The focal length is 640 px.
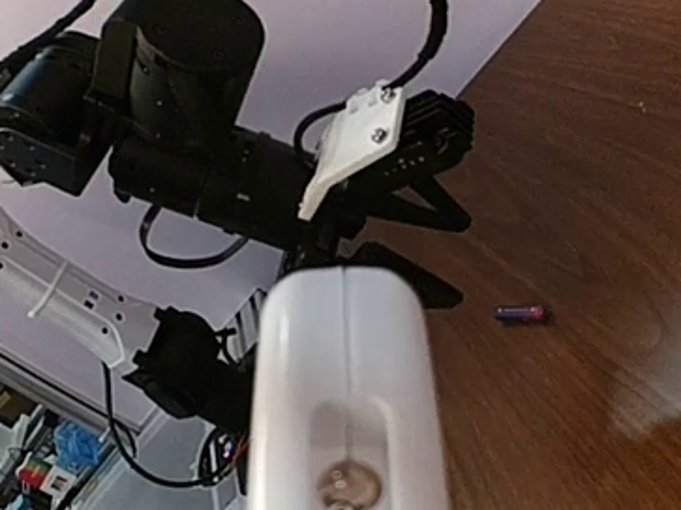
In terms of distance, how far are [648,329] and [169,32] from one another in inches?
12.13

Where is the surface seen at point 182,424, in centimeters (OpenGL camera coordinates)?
(-19.8, -21.4, -76.6)

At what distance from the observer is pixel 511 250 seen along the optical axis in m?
0.493

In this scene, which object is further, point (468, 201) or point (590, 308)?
point (468, 201)

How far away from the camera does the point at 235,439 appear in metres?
0.637

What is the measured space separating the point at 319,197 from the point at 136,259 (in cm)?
53.3

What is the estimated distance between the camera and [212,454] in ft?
2.195

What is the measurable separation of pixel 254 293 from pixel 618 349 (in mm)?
549

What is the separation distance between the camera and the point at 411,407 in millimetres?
55

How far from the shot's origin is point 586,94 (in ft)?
1.718

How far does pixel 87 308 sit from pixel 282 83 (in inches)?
13.64

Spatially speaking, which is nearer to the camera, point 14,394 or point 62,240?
point 62,240

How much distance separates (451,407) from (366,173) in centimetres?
22.2

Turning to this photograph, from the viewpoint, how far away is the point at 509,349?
1.423 feet

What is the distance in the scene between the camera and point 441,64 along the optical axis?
29.46 inches

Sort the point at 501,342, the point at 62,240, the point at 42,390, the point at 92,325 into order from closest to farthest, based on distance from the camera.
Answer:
the point at 501,342 → the point at 92,325 → the point at 62,240 → the point at 42,390

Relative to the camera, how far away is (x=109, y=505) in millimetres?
806

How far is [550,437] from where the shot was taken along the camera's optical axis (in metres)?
0.363

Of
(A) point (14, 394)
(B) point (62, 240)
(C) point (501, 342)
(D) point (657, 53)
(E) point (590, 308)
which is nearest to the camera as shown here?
(E) point (590, 308)

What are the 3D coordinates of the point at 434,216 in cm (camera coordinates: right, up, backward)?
(5.7, 2.3, -38.2)

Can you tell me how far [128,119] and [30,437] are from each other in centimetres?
121.3

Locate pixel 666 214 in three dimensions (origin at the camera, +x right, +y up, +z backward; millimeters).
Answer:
(217, 27, -385)

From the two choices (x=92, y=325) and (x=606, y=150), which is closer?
(x=606, y=150)
